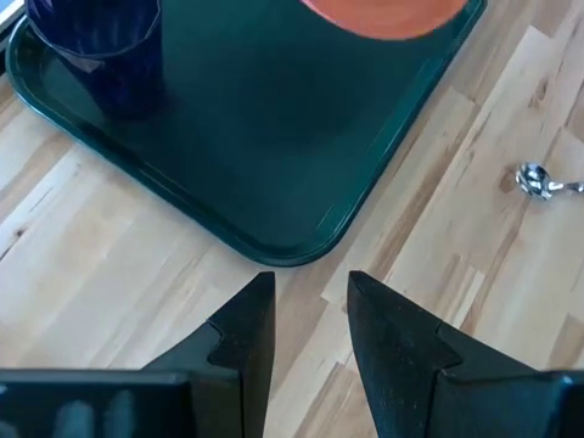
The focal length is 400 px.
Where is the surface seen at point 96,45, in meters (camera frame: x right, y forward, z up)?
(-0.174, 0.343, 0.154)

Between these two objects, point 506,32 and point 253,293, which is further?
point 506,32

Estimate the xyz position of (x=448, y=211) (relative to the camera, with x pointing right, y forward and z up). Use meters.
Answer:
(0.162, 0.415, 0.008)

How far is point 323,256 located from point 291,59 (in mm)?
212

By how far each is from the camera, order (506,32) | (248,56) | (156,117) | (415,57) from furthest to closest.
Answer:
(506,32), (415,57), (248,56), (156,117)

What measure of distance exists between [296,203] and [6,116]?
280 mm

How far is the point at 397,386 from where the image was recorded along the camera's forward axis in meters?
0.074

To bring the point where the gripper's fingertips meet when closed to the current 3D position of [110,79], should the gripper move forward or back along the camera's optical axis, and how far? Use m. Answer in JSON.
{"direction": "forward", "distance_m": 0.184}

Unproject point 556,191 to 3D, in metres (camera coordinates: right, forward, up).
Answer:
(0.294, 0.444, 0.030)

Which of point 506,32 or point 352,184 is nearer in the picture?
point 352,184

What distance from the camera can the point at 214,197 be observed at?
36.8 cm

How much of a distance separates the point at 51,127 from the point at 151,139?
3.60 inches

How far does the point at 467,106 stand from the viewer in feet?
1.472

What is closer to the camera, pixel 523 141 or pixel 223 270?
pixel 223 270

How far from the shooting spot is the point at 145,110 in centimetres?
36.5

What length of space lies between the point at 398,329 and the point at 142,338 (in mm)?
310

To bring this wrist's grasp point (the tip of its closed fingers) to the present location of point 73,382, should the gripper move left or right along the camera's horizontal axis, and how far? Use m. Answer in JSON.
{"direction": "left", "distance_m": 0.027}

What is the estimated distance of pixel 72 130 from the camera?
1.125 ft

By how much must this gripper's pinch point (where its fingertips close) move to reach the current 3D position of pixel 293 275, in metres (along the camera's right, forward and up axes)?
(-0.005, 0.260, -0.033)

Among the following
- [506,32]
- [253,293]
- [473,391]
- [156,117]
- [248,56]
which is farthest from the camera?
[506,32]

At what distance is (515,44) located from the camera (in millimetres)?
482

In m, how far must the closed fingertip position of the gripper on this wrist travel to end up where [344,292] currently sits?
0.273

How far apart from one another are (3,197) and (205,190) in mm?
176

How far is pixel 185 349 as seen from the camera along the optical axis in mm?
64

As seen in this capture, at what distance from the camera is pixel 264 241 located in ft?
1.207

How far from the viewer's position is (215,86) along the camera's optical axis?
0.394 metres

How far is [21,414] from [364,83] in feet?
1.429
